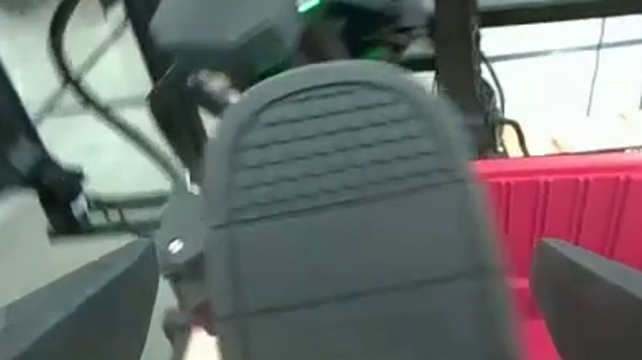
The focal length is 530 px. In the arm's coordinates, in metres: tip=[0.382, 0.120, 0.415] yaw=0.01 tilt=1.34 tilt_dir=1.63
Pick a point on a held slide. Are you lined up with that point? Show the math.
Held slide: pixel (349, 262)
Spot straight below the gripper: (354, 252)
Offset right in the image ≈ 0.000 m
Offset up in the image ≈ -0.014 m
Image right, in the arm's axes = (cos(yaw), sin(yaw)) = (cos(0.01), sin(0.01)) = (1.000, 0.010)
Image up, in the arm's axes = (-sin(yaw), cos(yaw)) = (-0.010, 1.000)
Move = offset right * image right + offset up * image up = 0.000 * (1.000, 0.010) + (-0.014) * (-0.010, 1.000) = (0.000, -0.014) m
Target = tip + move = (0.382, 0.120) + (0.000, -0.014) = (0.382, 0.106) m
Length of the move = sqrt(0.000^2 + (-0.014)^2) = 0.014 m
Lined up (within 0.02 m)? 0.014 < 0.02, so yes
